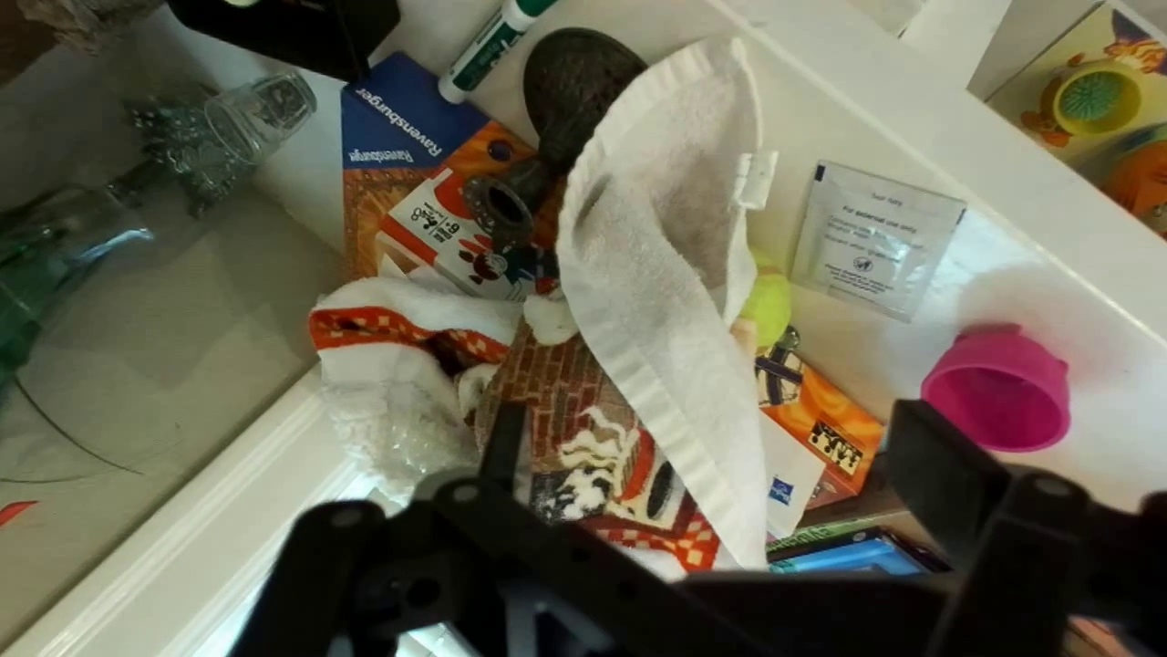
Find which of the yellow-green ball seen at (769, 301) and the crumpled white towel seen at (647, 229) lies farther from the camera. Out of the yellow-green ball seen at (769, 301) and the crumpled white towel seen at (647, 229), the one further from the camera is the yellow-green ball.
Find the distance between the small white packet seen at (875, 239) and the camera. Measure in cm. The distance between the lens and the small white packet seen at (875, 239) is 31.3 cm.
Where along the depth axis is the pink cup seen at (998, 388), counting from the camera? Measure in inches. The distance between the lens and the pink cup seen at (998, 388) is 12.5 in.
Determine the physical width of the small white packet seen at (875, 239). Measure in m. From the image, the width of the small white packet seen at (875, 239) is estimated at 0.064 m.
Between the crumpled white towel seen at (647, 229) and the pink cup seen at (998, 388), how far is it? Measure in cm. A string stretched from the pink cup seen at (998, 388) to the crumpled white towel seen at (647, 229) would measure 18.7 cm.
